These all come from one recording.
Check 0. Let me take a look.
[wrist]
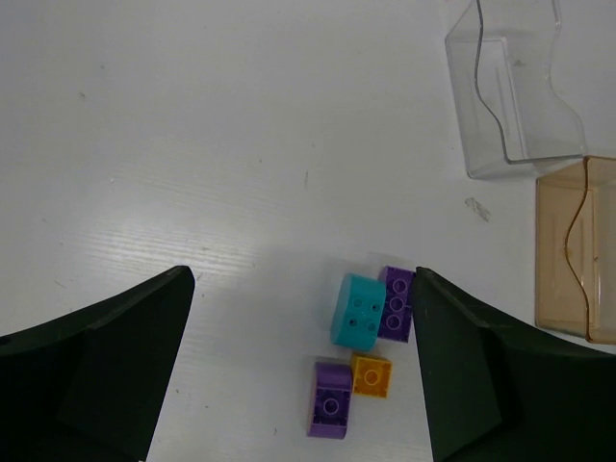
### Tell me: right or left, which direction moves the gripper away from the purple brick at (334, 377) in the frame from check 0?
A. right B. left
B. left

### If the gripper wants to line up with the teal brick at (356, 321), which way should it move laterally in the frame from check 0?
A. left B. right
B. right

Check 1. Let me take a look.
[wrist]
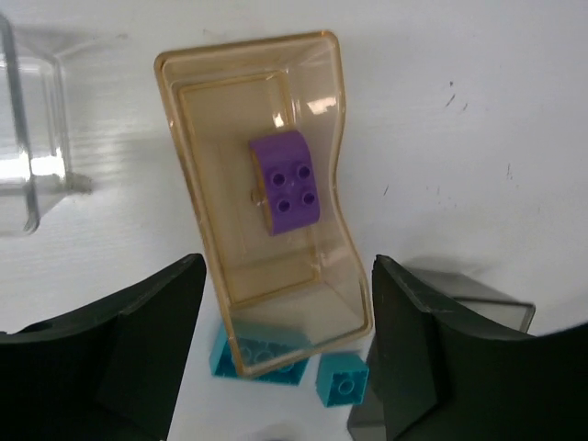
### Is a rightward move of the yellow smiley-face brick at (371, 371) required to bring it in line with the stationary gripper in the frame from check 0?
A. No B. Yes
A. No

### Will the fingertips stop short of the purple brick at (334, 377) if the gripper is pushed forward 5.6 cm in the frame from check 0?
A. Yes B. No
B. No

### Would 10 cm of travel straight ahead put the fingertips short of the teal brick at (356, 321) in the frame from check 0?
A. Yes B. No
B. No

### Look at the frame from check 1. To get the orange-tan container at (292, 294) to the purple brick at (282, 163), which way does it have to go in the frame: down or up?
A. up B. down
A. up

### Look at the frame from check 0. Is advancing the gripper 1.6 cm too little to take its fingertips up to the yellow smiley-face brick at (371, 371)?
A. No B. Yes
B. Yes

